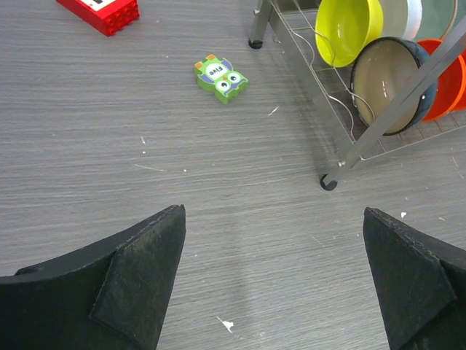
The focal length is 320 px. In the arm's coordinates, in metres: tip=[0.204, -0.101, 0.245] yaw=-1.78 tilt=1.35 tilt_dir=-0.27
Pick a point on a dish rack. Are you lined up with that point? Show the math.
Dish rack: at (365, 147)
Where the gripper would land if lowered vertically: (223, 284)
Gap right in the image ≈ 0.136 m
Gap up in the image ≈ 0.135 m
Image right, in the arm's axes = (cos(yaw), sin(yaw)) = (cos(-1.78), sin(-1.78)) = (-0.208, -0.978)
Image up, in the arm's axes = (-sin(yaw), cos(yaw)) = (0.978, -0.208)
Move = gap right × image right + gap up × image up = 0.136 × (-0.208, -0.978) + 0.135 × (0.978, -0.208) = (0.104, -0.161) m
Target = tip + move = (0.204, -0.101) + (0.104, -0.161) = (0.308, -0.262) m
Distance to move = √(0.104² + (-0.161)²) = 0.192 m
Lined up (within 0.02 m)? 0.192 ≥ 0.02, so no
